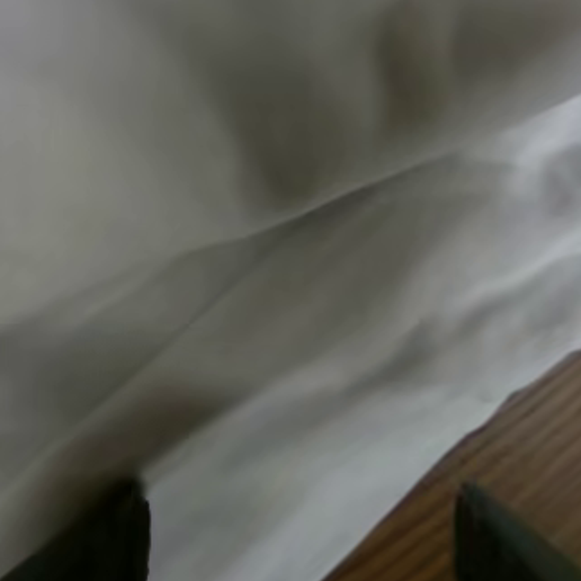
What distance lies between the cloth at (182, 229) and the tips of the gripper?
0.051 meters.
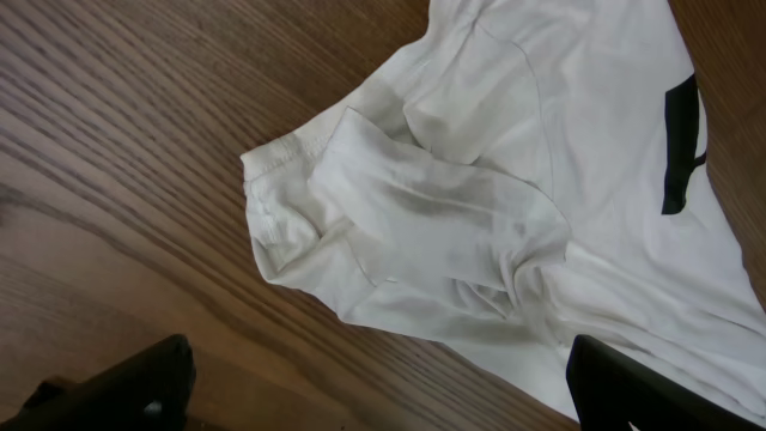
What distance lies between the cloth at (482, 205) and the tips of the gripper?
0.158 meters.
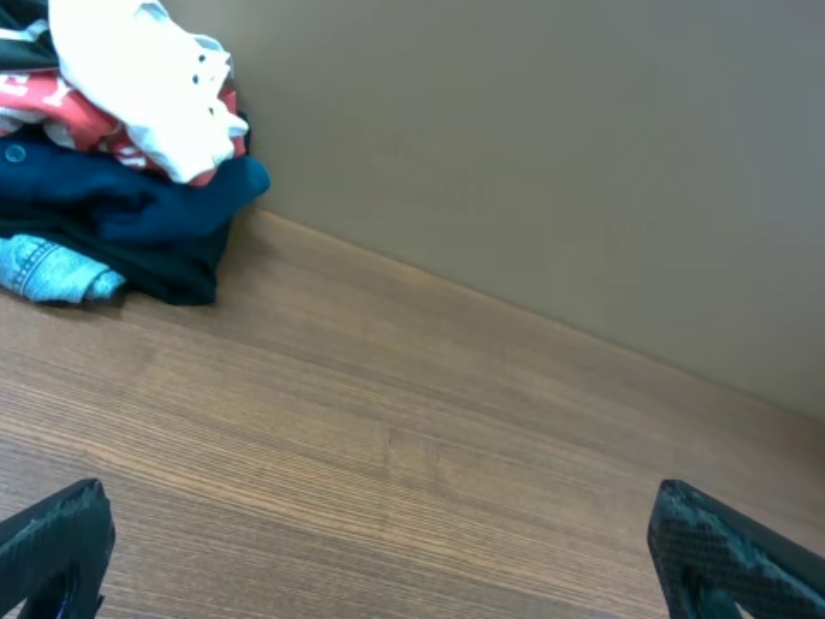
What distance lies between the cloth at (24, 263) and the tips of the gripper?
0.337 meters.
